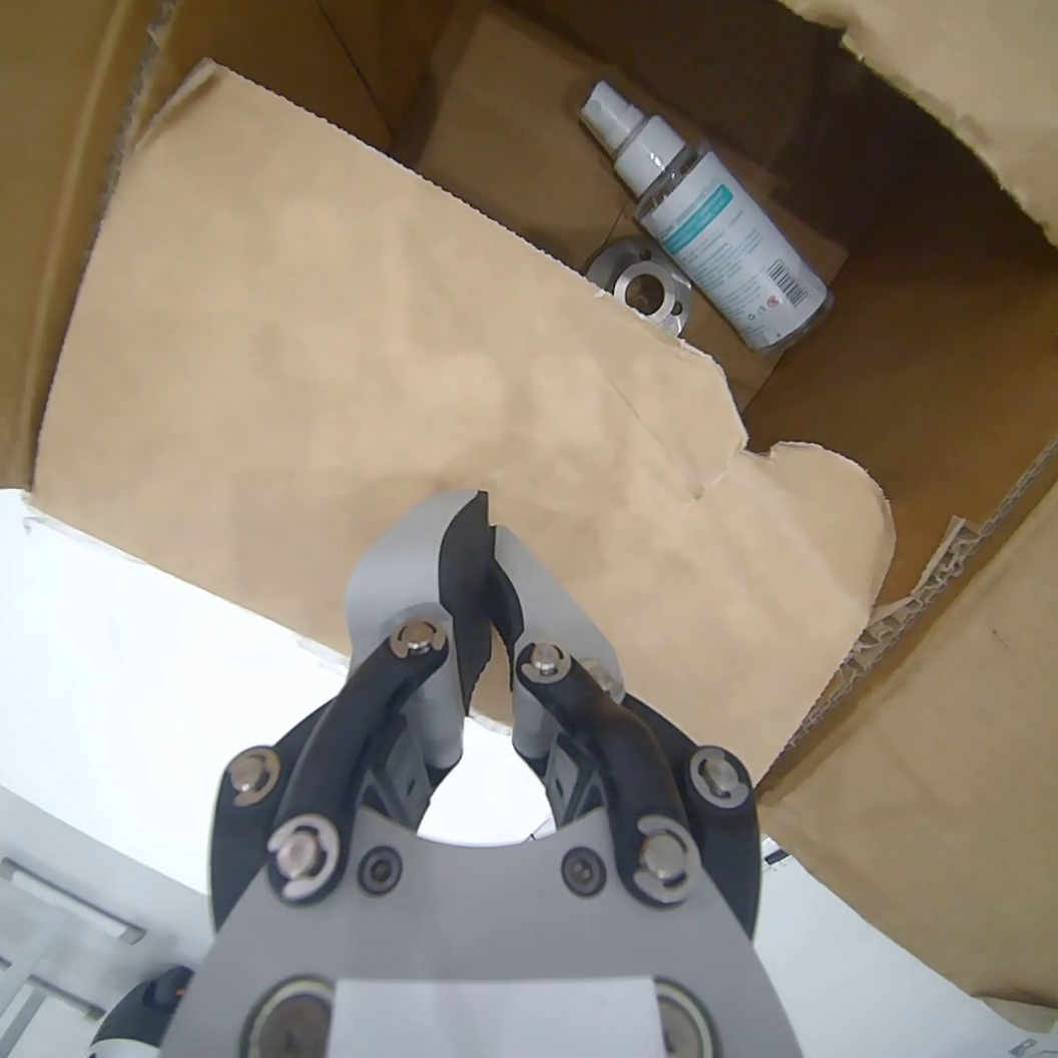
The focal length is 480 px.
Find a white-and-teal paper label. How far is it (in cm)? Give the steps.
Position in the image: (733, 261)
Edge pixels: (676, 187), (800, 328)
Apparent size = √((800 − 676)² + (328 − 187)²) = 188 px
Actual size ≈ 8.3 cm
Depth = focal length × actual size / apparent size = 480 × 8.3 / 188 = 21.2 cm
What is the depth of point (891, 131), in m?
0.205
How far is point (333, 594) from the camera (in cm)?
12.6
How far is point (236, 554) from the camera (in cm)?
12.3
